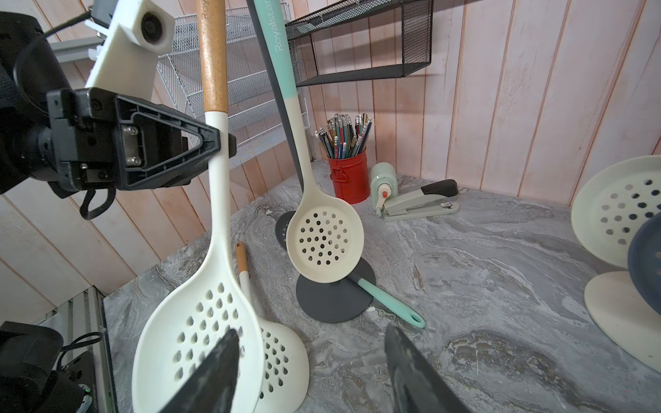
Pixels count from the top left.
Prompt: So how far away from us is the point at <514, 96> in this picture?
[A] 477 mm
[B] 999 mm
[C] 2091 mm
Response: [A]

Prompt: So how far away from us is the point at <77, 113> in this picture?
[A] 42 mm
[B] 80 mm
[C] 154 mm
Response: [C]

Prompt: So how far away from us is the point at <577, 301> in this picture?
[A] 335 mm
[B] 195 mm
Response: [A]

